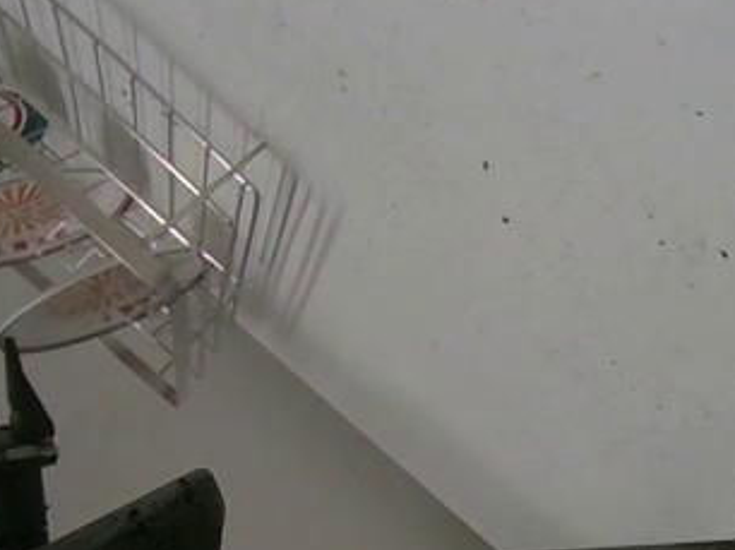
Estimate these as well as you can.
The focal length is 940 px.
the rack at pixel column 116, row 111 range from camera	29.5 in
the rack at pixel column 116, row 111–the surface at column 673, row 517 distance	19.6 in
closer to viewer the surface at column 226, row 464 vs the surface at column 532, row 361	The surface at column 532, row 361
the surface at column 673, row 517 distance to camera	23.0 in
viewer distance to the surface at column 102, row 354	41.7 in
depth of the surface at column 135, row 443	41.1 in
